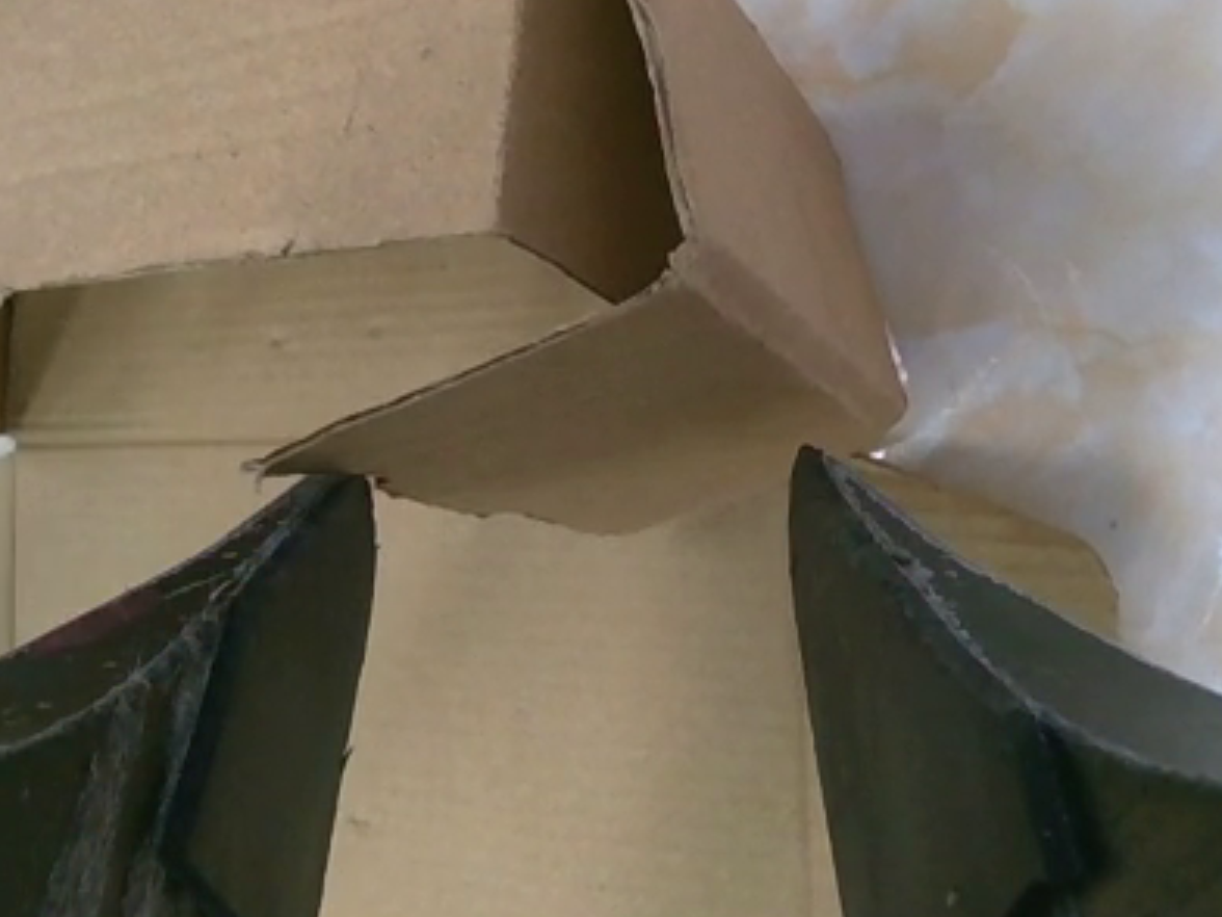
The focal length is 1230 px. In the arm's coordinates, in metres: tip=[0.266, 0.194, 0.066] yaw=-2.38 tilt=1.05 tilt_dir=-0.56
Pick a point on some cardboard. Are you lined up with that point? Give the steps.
Cardboard: at (431, 45)
Going straight down, the gripper lands at: (589, 484)
Gap right in the picture ≈ 0.005 m, after correcting for the viewing angle (in raw pixels, the point is left of the landing spot)
Gap up in the picture ≈ 0.040 m
Picture right, in the arm's axes = (cos(yaw), sin(yaw)) = (cos(-2.38), sin(-2.38)) = (-0.724, -0.690)
Picture up, in the arm's axes = (-sin(yaw), cos(yaw)) = (0.690, -0.724)
Move = gap right * picture right + gap up * picture up = 0.005 * (-0.724, -0.690) + 0.040 * (0.690, -0.724) = (0.024, -0.032) m
Goal = tip + move = (0.266, 0.194) + (0.024, -0.032) = (0.290, 0.162) m
Distance to move = sqrt(0.024^2 + (-0.032)^2) = 0.040 m
Lined up (within 0.02 m)? 0.040 >= 0.02, so no
